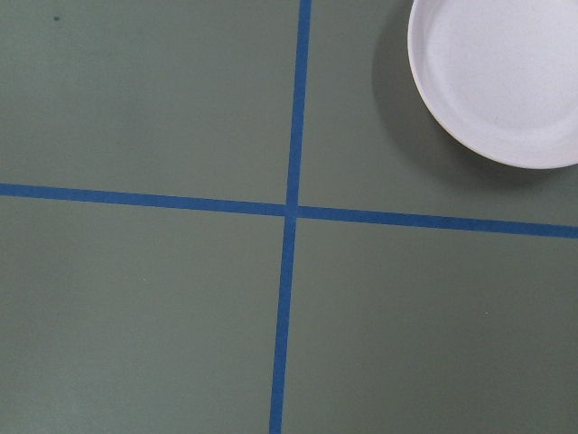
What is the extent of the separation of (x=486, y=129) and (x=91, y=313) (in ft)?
1.19

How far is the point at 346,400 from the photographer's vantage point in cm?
34.6

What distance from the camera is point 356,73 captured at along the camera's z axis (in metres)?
0.36

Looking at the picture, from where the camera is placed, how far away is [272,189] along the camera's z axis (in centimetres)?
35.5

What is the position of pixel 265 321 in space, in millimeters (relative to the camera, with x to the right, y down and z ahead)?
(-20, 86, 350)

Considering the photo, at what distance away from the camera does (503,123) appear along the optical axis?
34.4cm

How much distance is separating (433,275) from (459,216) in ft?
0.18

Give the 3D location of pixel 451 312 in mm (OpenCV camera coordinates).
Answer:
(134, 77, 347)

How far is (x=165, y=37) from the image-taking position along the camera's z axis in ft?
1.19

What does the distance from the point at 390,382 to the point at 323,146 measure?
7.99 inches

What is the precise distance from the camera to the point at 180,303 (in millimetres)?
353

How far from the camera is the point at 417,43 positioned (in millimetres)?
339

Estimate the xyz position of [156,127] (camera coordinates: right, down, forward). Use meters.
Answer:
(-0.114, -0.079, 0.360)

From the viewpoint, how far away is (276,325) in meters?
0.35

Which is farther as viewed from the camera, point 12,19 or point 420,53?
point 12,19

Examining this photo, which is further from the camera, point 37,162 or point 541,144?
point 37,162

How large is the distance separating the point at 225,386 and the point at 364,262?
155 mm

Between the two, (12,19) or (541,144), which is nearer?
(541,144)

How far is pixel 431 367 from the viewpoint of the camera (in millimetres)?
345

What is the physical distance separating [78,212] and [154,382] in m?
0.16

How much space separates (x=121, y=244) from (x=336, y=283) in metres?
0.18
